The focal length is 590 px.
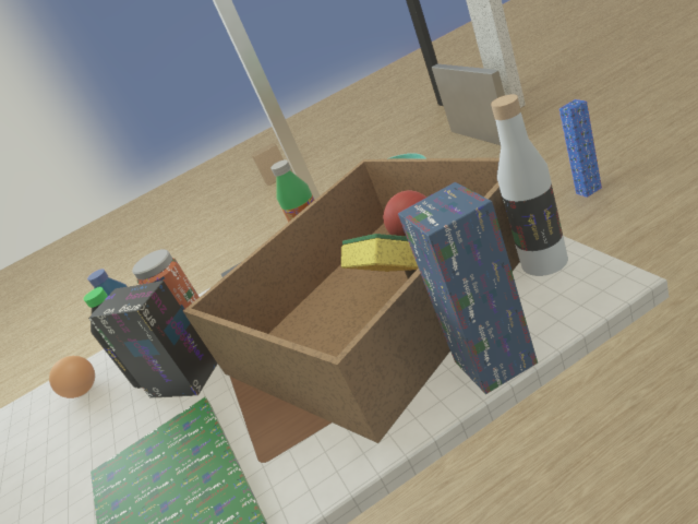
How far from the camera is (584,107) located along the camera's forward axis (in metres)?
2.360

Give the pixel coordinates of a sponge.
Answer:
[378, 253]

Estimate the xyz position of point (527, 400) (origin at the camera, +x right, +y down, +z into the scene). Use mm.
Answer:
(539, 417, 1774)

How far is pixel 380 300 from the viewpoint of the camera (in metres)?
0.842

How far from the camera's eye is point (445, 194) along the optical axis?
1.901 ft

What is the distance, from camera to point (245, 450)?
698 mm

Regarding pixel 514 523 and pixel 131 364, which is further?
pixel 514 523

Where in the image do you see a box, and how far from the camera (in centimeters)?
[155, 340], 77.2 centimeters

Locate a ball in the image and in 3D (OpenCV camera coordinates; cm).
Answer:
(72, 377), at (-42.5, 17.7, 90.1)

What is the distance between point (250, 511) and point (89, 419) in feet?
1.297

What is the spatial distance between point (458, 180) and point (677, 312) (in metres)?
1.326

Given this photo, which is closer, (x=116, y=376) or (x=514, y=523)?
(x=116, y=376)

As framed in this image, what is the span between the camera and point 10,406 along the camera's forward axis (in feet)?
3.273

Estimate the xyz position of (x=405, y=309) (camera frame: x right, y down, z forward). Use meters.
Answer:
(0.061, 0.051, 0.636)

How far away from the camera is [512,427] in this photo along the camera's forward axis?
1714 millimetres

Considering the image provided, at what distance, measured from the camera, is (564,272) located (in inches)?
29.43

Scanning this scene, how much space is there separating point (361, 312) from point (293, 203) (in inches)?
9.45

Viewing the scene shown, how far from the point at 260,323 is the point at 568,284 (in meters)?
0.432

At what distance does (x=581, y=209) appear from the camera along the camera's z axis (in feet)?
8.156

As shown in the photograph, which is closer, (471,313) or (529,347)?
(471,313)
